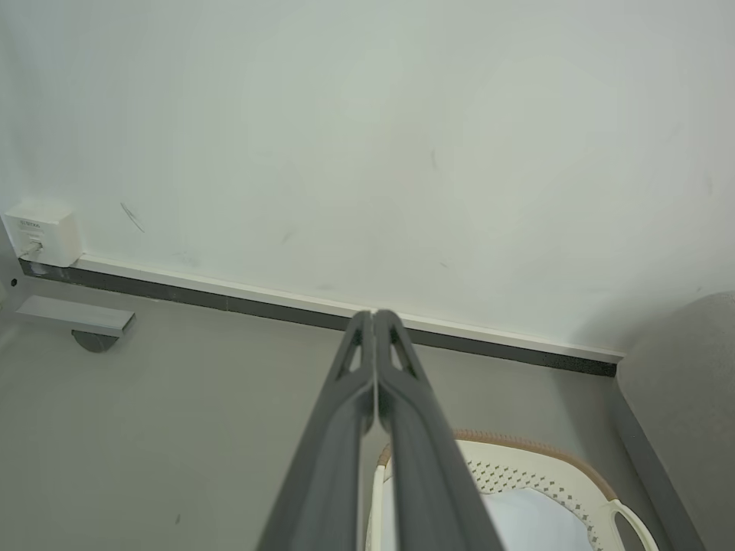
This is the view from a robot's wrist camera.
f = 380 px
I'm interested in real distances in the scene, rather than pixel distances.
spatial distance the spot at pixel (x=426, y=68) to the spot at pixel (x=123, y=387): 64.7 cm
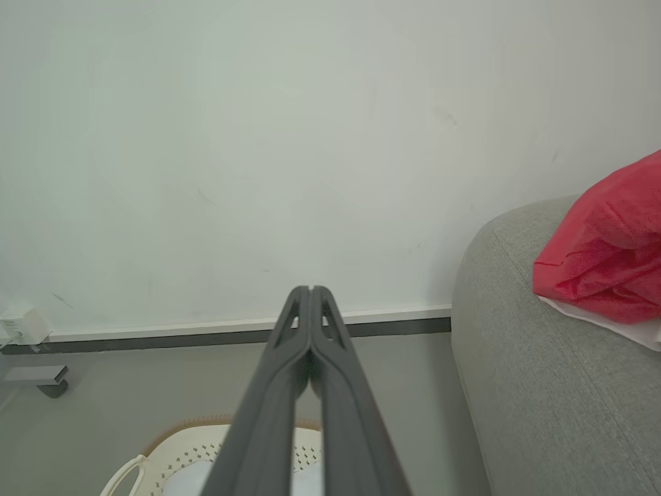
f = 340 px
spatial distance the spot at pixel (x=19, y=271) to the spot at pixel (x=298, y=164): 73.6 cm
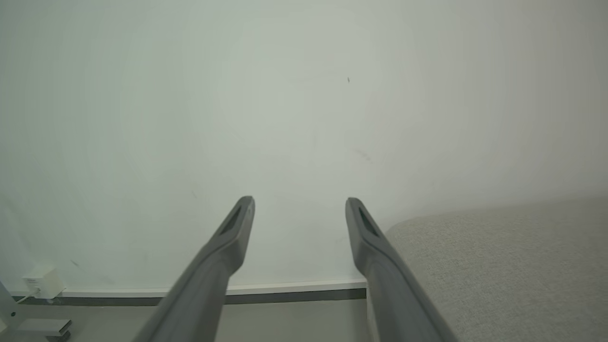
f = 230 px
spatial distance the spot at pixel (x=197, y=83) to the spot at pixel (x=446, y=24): 50.9 cm
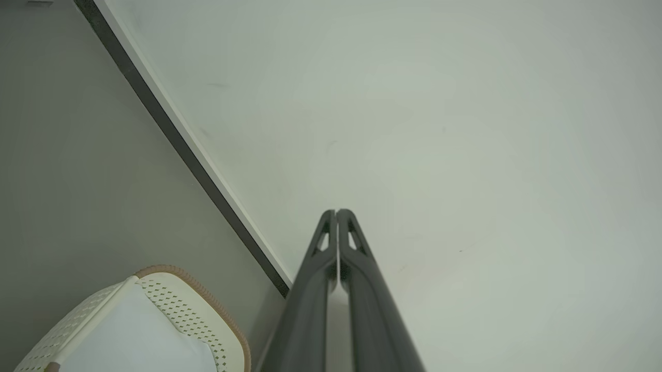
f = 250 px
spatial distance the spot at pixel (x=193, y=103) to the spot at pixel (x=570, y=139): 82.3 cm
